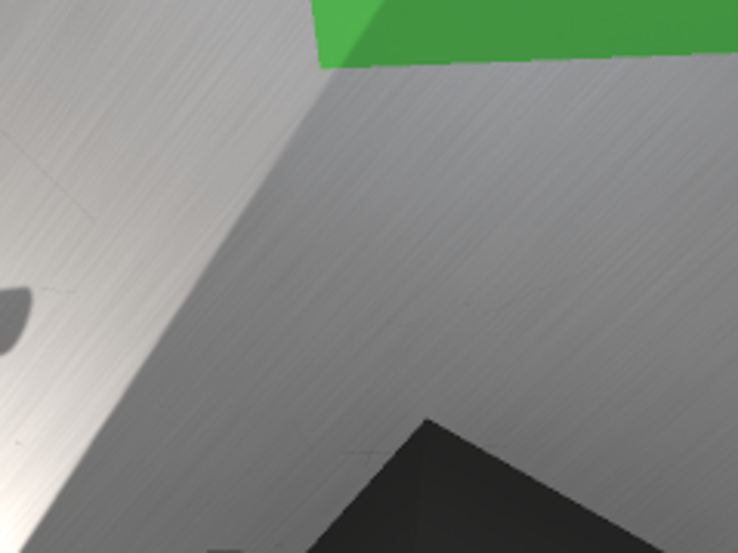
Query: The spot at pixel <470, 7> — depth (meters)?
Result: 0.18 meters
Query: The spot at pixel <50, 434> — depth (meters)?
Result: 0.23 meters
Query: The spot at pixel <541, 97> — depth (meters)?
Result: 0.19 meters
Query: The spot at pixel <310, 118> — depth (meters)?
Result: 0.19 meters
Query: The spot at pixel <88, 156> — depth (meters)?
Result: 0.20 meters
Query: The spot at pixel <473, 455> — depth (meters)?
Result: 0.22 meters
